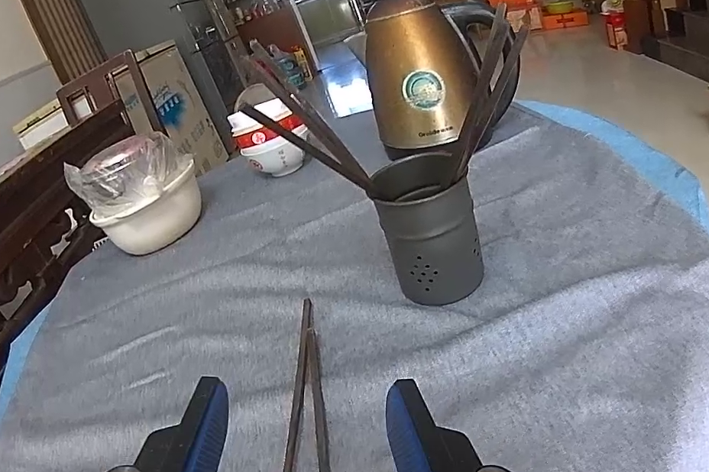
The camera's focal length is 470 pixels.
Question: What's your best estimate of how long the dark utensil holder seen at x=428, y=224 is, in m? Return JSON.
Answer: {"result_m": 0.125}

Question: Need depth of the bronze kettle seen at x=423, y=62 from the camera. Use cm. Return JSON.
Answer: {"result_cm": 51.3}

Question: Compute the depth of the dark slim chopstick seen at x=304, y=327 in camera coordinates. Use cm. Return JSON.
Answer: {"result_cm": 39.6}

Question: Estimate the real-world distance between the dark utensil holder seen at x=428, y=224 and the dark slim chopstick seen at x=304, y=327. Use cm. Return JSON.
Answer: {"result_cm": 13.9}

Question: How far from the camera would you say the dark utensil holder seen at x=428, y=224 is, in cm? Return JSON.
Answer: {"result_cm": 32.6}

